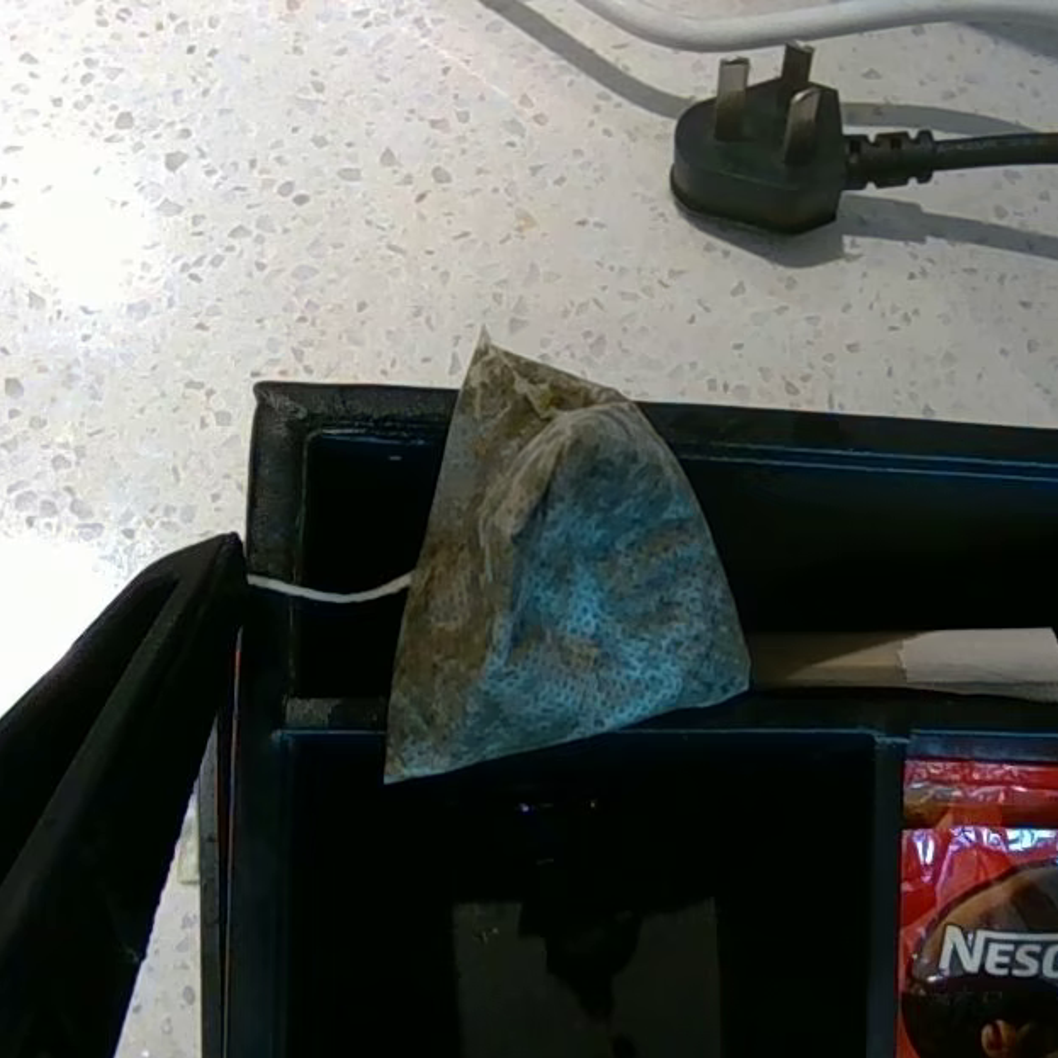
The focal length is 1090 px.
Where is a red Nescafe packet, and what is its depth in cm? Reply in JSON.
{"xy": [1046, 982], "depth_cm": 17.0}
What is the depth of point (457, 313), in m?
0.247
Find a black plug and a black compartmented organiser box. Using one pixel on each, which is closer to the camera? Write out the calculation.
Black plug: pixel (759, 138), depth: about 25.0 cm
Black compartmented organiser box: pixel (895, 523), depth: about 14.9 cm
Comparison: 14.9 < 25.0
Answer: black compartmented organiser box
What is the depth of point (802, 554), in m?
0.154
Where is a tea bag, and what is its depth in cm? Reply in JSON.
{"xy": [571, 622], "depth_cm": 11.1}
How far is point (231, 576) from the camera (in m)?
0.116
